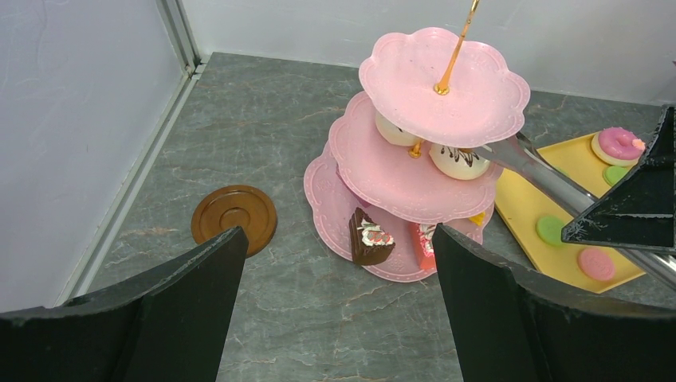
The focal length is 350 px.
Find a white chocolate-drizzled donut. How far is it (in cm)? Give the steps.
Pixel: (458, 161)
Edge pixels: (431, 159), (487, 169)
Span in pixels = √((487 − 431)² + (169 − 159)²) = 57 px
Real span ≈ 6.2 cm
Depth = focal length × real span / span in pixels = 350 × 6.2 / 57 = 38.1 cm
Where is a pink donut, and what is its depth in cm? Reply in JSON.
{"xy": [616, 146], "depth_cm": 54.0}
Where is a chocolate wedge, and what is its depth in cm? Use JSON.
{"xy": [367, 237], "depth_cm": 40.9}
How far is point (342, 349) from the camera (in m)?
0.384
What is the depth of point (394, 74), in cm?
32.9
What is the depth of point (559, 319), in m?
0.064
